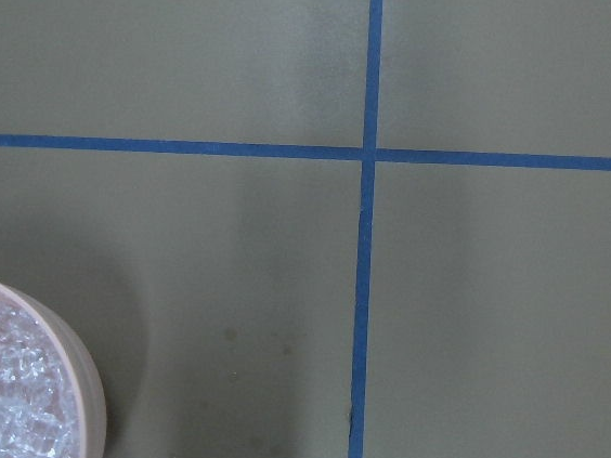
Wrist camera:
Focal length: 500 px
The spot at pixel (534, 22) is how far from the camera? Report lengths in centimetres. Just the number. 39.4
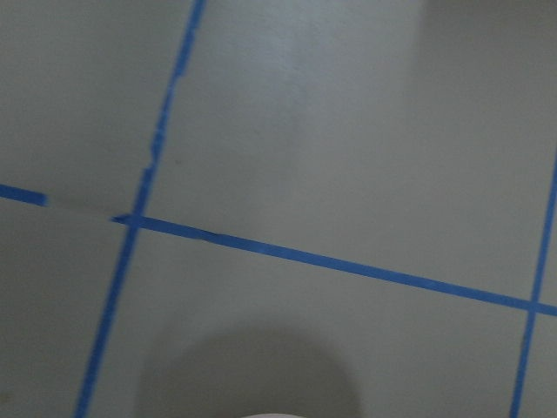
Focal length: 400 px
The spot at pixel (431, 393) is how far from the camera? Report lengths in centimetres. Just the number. 38.8
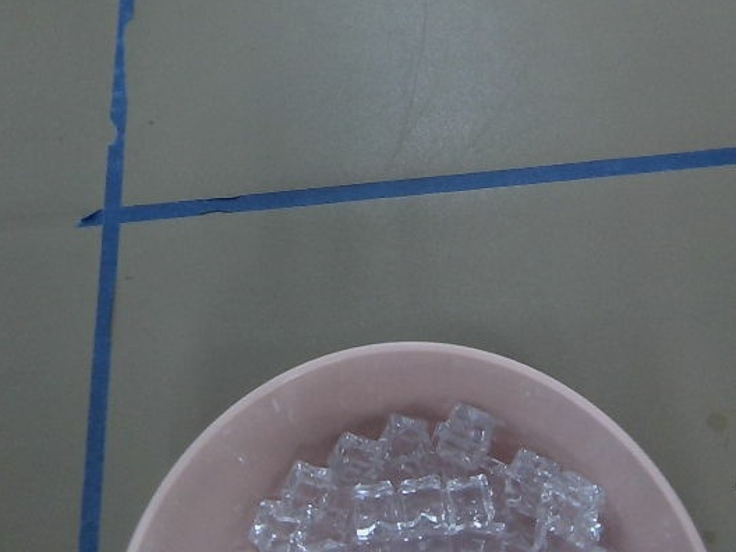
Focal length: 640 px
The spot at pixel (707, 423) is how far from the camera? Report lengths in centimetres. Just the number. 31.0
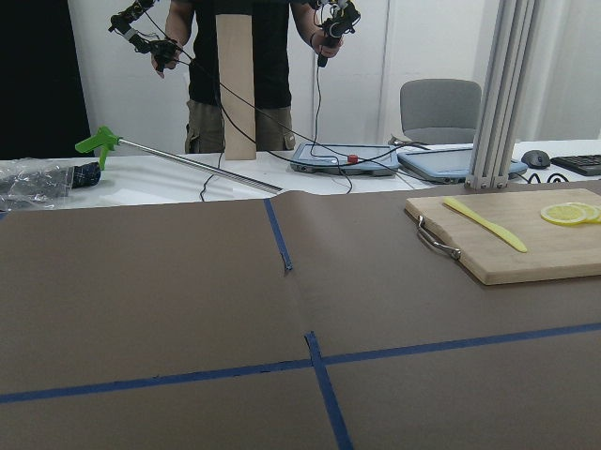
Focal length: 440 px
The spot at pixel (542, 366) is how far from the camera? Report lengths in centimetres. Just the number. 35.8
